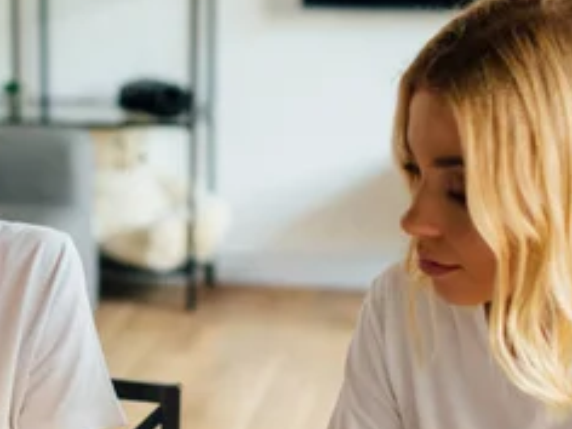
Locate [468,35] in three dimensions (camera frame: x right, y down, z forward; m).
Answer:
(0.14, -0.14, 1.36)

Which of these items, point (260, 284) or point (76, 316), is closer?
point (76, 316)

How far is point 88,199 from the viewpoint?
4303 mm

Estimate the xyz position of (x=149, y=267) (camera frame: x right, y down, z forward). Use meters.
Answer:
(-0.38, 0.15, 4.91)

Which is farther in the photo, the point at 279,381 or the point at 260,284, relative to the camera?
the point at 260,284

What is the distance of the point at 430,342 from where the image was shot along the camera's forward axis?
4.89 feet

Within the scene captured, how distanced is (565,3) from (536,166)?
0.13 m

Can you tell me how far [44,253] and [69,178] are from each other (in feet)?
8.56

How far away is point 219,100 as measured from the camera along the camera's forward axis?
516 centimetres

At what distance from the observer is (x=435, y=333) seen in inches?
58.6

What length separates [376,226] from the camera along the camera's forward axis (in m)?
5.19

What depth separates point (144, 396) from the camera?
1.72 meters

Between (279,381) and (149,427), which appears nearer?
(149,427)

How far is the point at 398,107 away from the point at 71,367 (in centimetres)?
40

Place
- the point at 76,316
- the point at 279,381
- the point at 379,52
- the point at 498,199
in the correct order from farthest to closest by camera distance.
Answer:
the point at 379,52
the point at 279,381
the point at 76,316
the point at 498,199

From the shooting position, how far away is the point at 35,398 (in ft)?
5.17

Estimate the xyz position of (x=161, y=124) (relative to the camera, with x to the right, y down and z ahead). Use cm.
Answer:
(-35, -25, 488)

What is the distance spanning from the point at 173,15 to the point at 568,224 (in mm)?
3869

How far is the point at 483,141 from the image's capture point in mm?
1314

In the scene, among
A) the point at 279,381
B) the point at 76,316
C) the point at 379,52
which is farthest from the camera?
the point at 379,52

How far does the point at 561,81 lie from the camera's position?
1322 millimetres

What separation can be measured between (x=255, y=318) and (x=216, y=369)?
1.74ft

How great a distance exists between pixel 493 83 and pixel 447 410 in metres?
0.30
